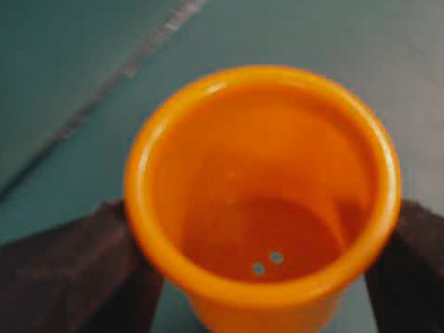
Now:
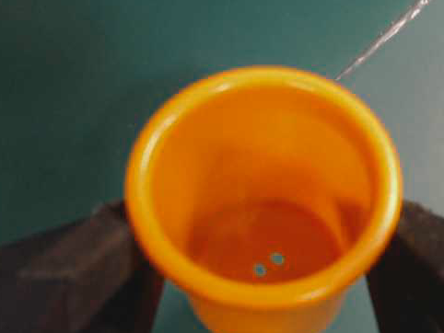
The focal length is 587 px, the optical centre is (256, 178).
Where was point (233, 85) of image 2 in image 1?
moved
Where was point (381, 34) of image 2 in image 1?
[175, 19]
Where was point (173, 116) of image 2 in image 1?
moved
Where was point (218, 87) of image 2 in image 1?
moved
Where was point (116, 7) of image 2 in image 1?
out of view
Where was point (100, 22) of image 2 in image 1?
out of view
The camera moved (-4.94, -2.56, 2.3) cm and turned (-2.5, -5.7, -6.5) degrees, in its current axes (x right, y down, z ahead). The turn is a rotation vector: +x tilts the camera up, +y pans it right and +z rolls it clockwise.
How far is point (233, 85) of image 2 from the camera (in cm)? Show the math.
Same point in image 1: it moved, so can't triangulate
Depth: about 12.7 cm
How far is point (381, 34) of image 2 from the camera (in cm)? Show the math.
Same point in image 1: (175, 19)
Lens distortion: small
With the camera's turn undone = (175, 19) rotated by (2.5, 5.7, 6.5) degrees = (253, -12)
Shift in x = 253 - 381 = -128 px
Pixels from centre = 253 - 256 = -3 px
Depth = (focal length * move right - pixels from centre * move ahead) / shift = (587 * (-4.94) - (-3) * 2.3) / (-128) = (-2899.78 - (-6.9)) / (-128) = -2892.88 / (-128) = 22.6 cm
